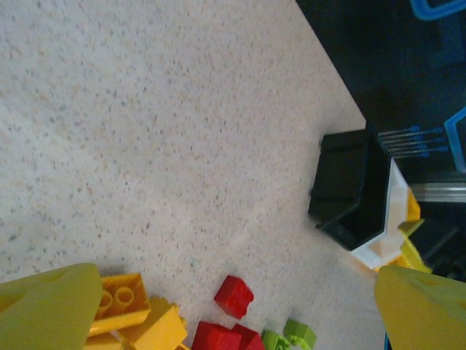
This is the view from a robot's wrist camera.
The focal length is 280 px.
the block at (234, 297) depth from viewpoint	0.291 m
the black open-topped rectangular plastic bin at (348, 192) depth from viewpoint	0.399 m
up-down alignment to the block at (234, 297), tool frame	0.172 m down
lateral gap to the black open-topped rectangular plastic bin at (348, 192)	0.157 m right
